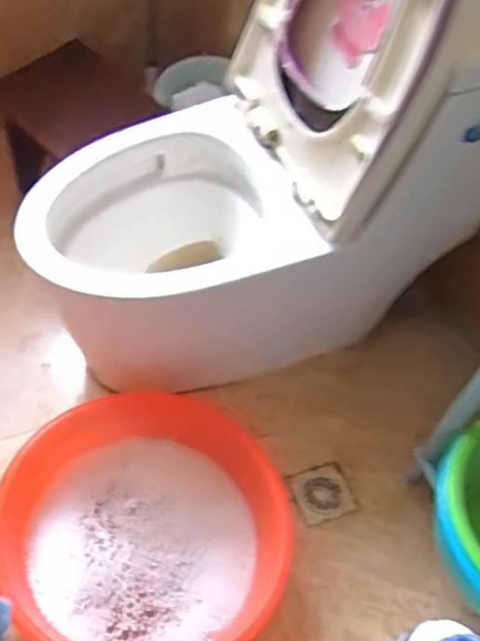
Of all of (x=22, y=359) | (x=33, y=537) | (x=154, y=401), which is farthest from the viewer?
(x=22, y=359)

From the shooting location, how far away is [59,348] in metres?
1.38

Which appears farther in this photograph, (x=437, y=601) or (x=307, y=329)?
(x=307, y=329)

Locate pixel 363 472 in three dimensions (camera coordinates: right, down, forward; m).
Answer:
(0.239, 0.307, 1.339)

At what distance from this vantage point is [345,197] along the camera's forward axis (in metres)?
1.05

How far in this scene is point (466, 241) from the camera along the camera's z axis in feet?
4.51

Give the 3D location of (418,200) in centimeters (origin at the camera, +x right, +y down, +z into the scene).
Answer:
(26.7, -17.6, 113.2)

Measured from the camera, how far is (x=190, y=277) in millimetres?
1026

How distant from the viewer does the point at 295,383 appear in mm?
1415

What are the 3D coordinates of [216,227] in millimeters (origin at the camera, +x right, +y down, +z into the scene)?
(-53, -168, 1303)

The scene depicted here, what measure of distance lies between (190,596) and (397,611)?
370 mm

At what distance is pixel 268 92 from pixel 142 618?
0.91 meters

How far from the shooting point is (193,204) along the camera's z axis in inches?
51.64

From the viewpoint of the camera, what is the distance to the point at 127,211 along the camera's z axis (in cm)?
136.5

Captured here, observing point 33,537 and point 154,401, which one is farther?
point 154,401

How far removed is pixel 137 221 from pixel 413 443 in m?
0.70

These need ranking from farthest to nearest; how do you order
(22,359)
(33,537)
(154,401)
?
(22,359), (154,401), (33,537)

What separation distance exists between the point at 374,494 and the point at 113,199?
78.2 cm

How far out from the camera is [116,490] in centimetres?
116.8

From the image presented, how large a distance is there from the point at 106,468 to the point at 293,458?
38.7 centimetres

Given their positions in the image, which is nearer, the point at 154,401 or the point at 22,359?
the point at 154,401

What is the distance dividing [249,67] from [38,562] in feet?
3.03

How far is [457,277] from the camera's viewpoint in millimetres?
1412
